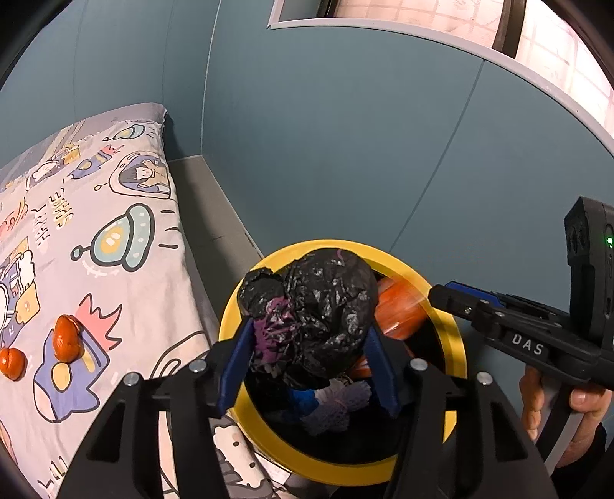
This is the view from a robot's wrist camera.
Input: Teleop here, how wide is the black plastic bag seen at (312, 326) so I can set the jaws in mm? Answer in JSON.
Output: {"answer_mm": 58}
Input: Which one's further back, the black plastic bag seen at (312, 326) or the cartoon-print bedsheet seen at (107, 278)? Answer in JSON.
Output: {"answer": "cartoon-print bedsheet"}
